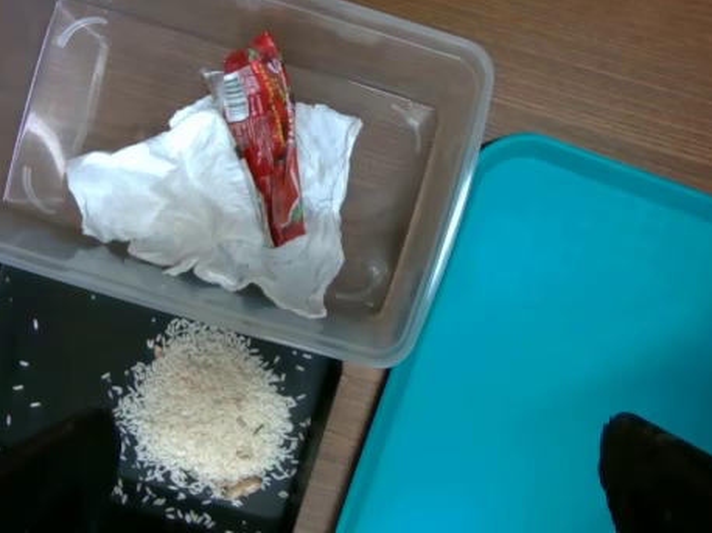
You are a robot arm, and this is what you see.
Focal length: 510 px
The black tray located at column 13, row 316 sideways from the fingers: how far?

Left by 25.6 centimeters

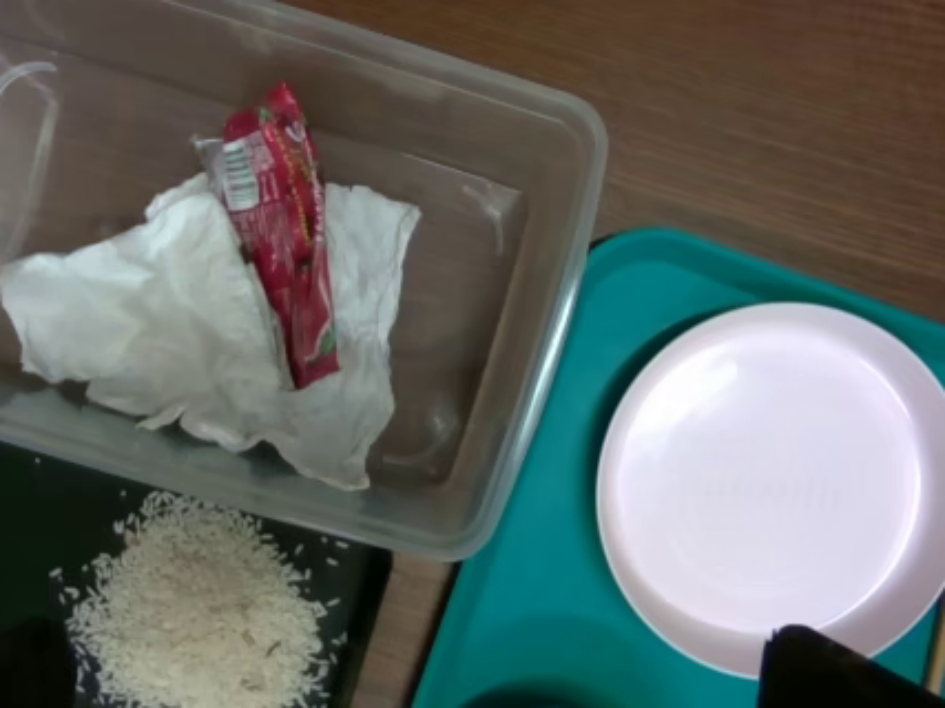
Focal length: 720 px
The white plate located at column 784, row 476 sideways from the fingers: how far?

Right by 18.8 centimeters

